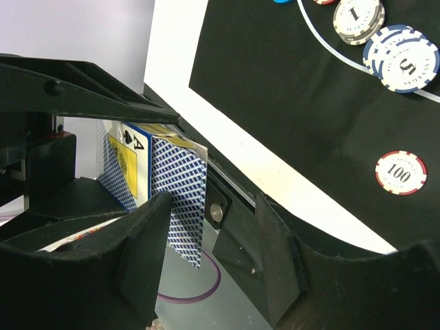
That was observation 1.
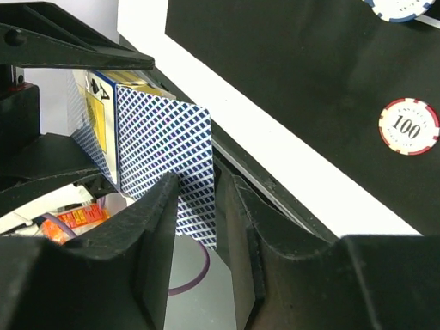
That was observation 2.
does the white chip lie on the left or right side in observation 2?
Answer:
Right.
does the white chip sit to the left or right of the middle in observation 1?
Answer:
Right.
